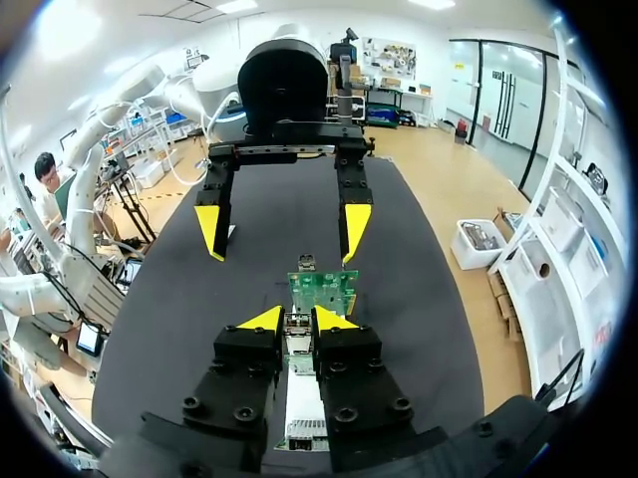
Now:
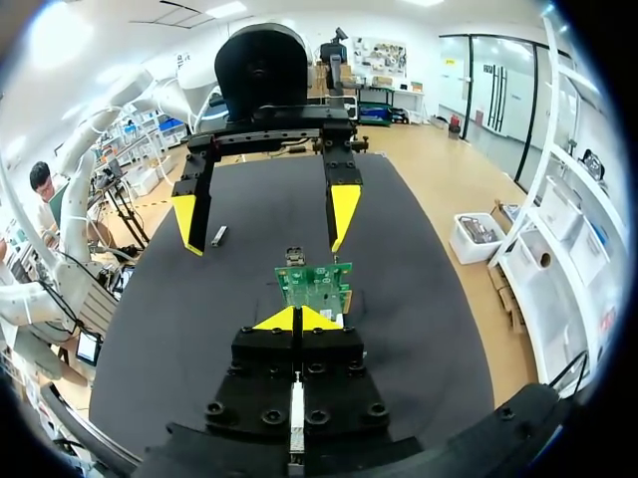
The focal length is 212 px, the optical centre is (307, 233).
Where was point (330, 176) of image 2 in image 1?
[344, 195]
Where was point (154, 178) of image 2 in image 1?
[159, 171]
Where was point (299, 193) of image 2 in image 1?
[308, 196]
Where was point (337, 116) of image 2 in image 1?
[353, 135]
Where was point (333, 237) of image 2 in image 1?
[345, 250]
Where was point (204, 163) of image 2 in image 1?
[226, 174]
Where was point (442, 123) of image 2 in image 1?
[449, 127]
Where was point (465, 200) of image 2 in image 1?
[468, 206]
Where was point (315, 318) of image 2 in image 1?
[331, 318]
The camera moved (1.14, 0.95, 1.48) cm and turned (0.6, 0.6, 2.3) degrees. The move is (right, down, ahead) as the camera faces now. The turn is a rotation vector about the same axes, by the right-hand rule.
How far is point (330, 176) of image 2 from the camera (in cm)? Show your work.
Same point in image 1: (344, 195)
Lens distortion: small
Corrected for the turn = (344, 195) rotated by (-0.6, -0.6, -2.3) degrees = (340, 196)
Disparity in y = 196 - 176 = 20 px
Pixels from centre = 196 - 233 = -37 px
Depth = (focal length * move down - pixels from centre * move ahead) / disparity = (212 * 0.95 - (-37) * 1.48) / 20 = (201.4 - (-54.76)) / 20 = 256.16 / 20 = 12.8 cm
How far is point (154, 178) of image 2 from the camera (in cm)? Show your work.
Same point in image 1: (159, 171)
Lens distortion: too large to triangulate
Estimated depth: about 232.4 cm
